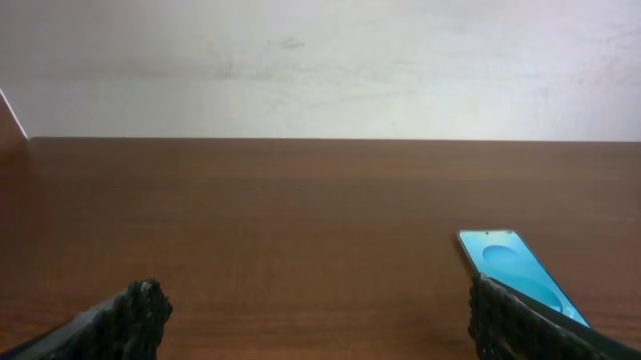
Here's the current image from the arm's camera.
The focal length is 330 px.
- the phone from gripper fingertips: 31.5 cm
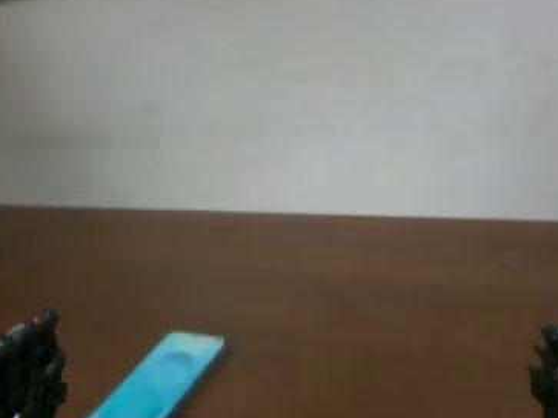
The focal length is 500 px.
- the phone from gripper fingertips: 36.3 cm
